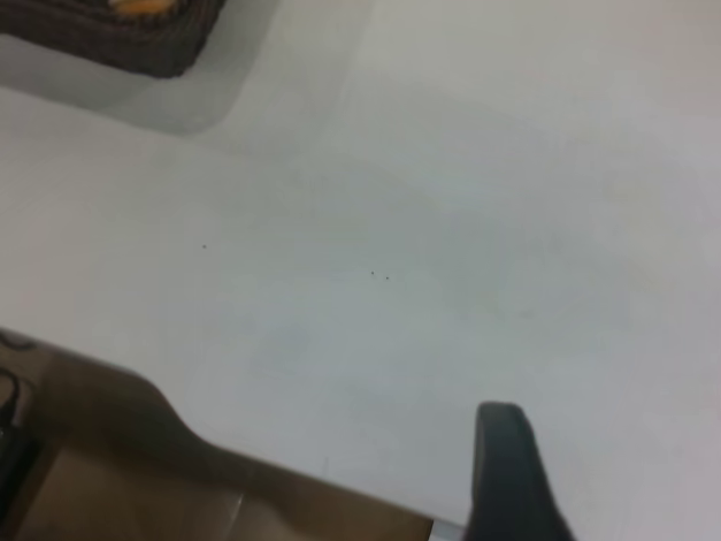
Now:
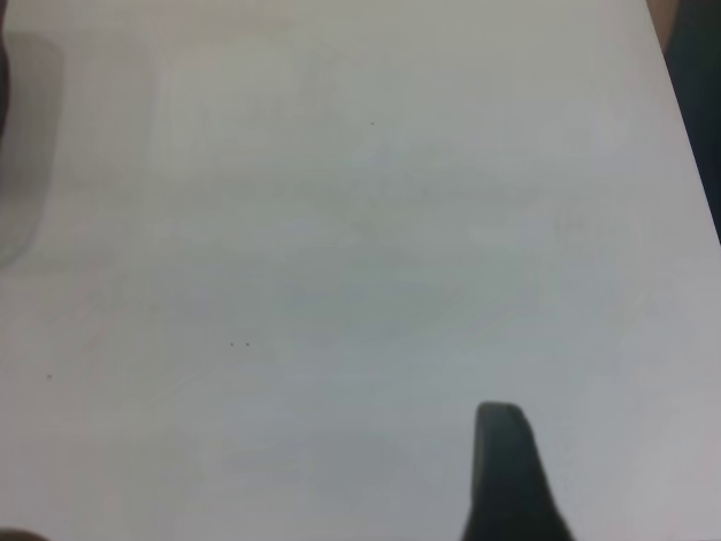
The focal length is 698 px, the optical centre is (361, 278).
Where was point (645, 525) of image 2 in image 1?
out of view
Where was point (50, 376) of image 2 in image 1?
[201, 246]
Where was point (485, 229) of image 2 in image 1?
[660, 239]
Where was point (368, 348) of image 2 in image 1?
[502, 318]
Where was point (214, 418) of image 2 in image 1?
[336, 334]
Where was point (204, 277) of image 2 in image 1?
[364, 199]
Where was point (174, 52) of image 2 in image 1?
out of view
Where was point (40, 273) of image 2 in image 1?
[218, 147]
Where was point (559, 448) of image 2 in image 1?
[665, 482]
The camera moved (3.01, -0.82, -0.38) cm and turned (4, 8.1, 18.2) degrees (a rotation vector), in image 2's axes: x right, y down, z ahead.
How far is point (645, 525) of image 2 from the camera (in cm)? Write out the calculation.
Same point in image 1: out of view, so can't triangulate
Depth ≈ 40.7 cm
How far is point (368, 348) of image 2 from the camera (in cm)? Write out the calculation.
Same point in image 1: (502, 318)
Lens distortion: small
With the camera's turn undone = (502, 318) rotated by (-4, -8.1, -18.2) degrees = (416, 335)
Shift in x = 416 - 368 = 48 px
Pixels from centre = 416 - 361 = 55 px
Depth = (focal length * move right - pixels from centre * move ahead) / shift = (698 * 3.01 - 55 * (-0.38)) / 48 = (2100.98 - (-20.9)) / 48 = 2121.88 / 48 = 44.2 cm
